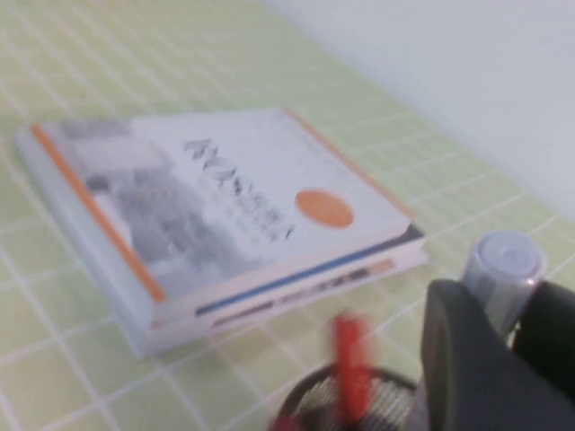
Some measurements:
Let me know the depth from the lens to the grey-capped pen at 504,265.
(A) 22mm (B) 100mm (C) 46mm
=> B
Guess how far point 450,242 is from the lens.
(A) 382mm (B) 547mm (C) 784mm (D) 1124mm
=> B
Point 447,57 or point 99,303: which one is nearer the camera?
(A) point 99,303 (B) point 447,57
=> A
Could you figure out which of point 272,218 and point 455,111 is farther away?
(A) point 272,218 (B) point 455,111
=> B
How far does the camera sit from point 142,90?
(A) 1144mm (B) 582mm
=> B
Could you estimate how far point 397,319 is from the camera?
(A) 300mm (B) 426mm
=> B
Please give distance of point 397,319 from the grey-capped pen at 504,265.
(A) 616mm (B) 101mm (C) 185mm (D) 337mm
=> D
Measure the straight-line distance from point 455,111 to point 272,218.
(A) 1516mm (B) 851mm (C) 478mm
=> C
